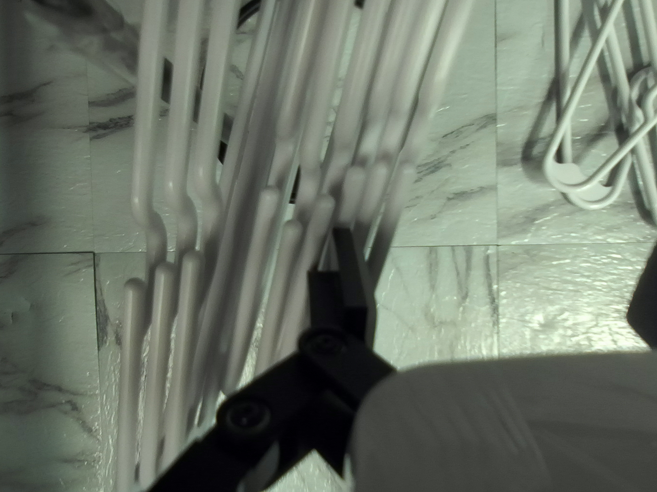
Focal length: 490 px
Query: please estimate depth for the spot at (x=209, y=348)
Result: 17 cm
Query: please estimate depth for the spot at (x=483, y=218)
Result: 37 cm
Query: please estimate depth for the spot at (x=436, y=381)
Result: 8 cm
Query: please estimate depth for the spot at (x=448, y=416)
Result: 8 cm
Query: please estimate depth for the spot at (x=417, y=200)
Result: 37 cm
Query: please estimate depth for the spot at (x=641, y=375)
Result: 8 cm
